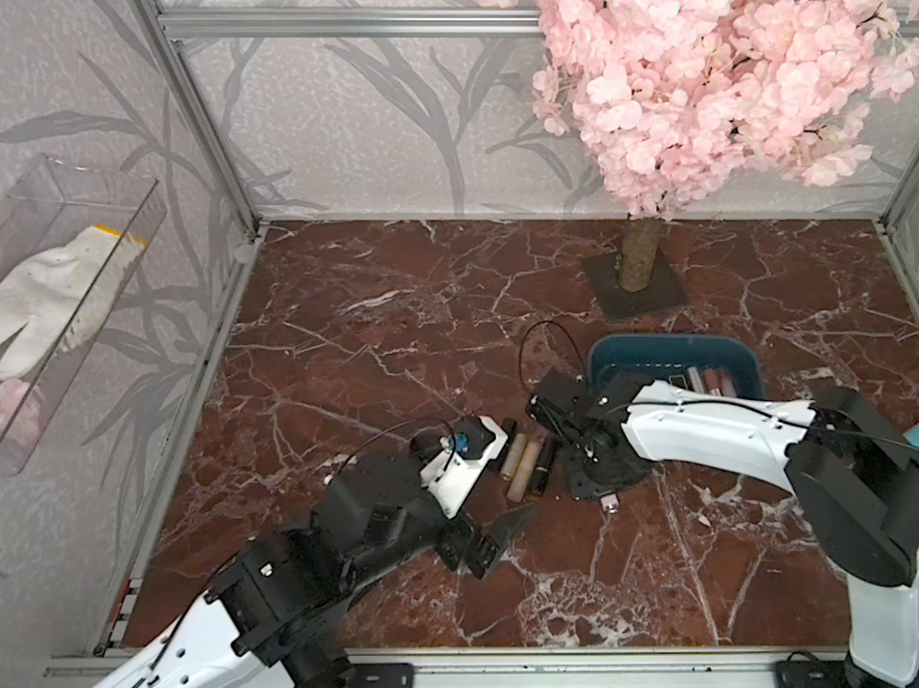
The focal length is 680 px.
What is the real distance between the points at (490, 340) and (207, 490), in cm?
44.3
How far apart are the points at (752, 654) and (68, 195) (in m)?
0.975
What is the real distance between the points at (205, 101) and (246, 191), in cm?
20.0
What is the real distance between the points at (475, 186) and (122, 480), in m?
0.699
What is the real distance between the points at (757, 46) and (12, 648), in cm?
102.3
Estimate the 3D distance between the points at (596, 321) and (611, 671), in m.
0.492
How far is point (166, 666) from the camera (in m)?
0.478
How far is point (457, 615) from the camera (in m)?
0.812
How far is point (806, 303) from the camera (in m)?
1.111
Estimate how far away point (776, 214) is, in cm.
126.9
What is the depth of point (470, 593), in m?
0.828
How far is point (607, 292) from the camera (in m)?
1.126
